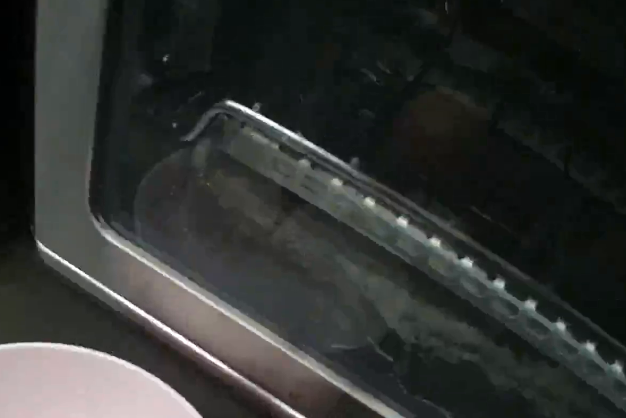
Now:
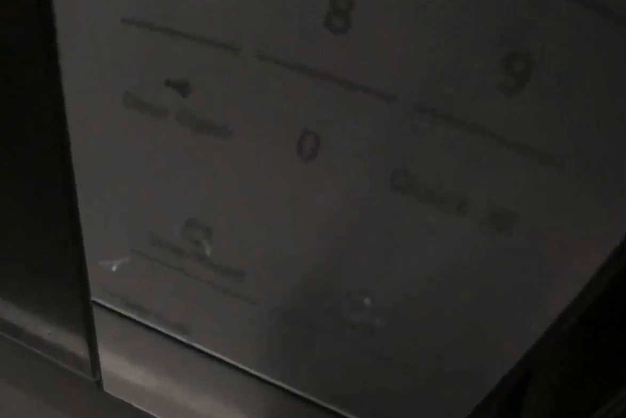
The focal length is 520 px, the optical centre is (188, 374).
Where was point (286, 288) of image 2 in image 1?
out of view
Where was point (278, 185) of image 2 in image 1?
out of view
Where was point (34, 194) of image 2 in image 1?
out of view
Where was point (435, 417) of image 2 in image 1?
out of view
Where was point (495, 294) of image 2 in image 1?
out of view
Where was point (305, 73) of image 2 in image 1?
out of view
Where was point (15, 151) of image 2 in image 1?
out of view
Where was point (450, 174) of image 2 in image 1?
out of view
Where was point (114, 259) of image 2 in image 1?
out of view
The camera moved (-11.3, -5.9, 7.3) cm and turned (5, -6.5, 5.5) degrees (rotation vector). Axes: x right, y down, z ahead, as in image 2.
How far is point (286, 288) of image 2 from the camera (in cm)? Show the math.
Match in image 1: out of view, so can't triangulate
Estimated depth ~ 9.1 cm
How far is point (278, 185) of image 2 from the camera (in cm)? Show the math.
Match in image 1: out of view, so can't triangulate
Estimated depth ~ 7.6 cm
